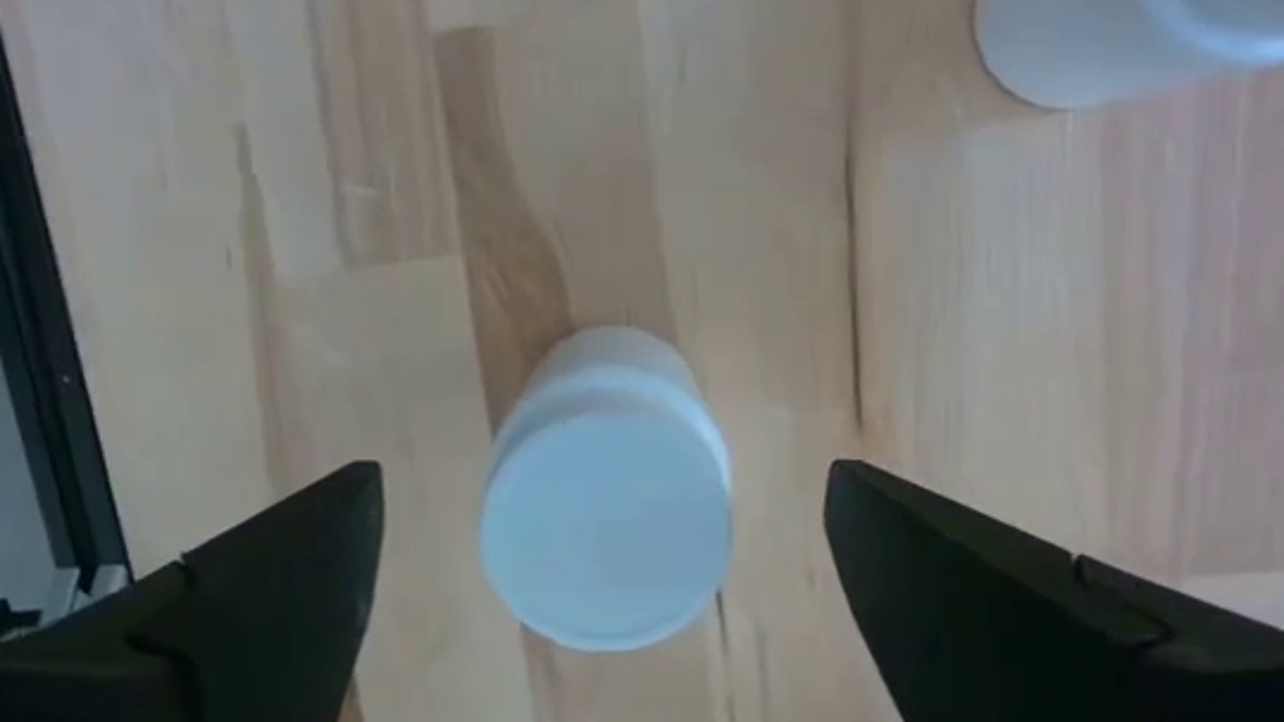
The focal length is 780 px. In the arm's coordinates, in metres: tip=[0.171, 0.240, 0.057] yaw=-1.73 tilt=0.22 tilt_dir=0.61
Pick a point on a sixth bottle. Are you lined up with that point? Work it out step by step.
Sixth bottle: at (606, 520)
Spot straight below the gripper: (625, 506)
Gap right in the picture ≈ -0.002 m
Gap up in the picture ≈ 0.002 m
Picture right, in the arm's axes = (cos(yaw), sin(yaw)) = (cos(-1.73), sin(-1.73)) = (-0.159, -0.987)
Picture up, in the arm's axes = (-sin(yaw), cos(yaw)) = (0.987, -0.159)
Move = gap right × picture right + gap up × picture up = -0.002 × (-0.159, -0.987) + 0.002 × (0.987, -0.159) = (0.002, 0.002) m
Target = tip + move = (0.171, 0.240) + (0.002, 0.002) = (0.173, 0.242) m
Distance to move = √(0.002² + 0.002²) = 0.003 m
Lined up (within 0.02 m)? 0.003 < 0.02, so yes
